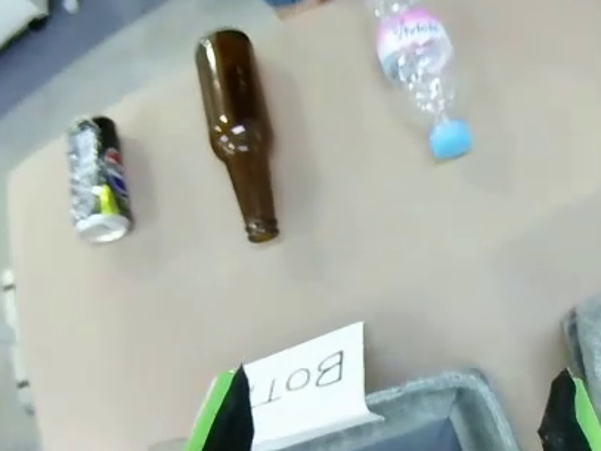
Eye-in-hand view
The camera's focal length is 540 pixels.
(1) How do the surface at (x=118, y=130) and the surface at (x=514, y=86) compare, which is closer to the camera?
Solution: surface at (x=514, y=86)
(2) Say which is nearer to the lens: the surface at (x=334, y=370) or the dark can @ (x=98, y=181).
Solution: surface at (x=334, y=370)
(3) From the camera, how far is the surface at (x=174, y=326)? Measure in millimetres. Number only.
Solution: 450
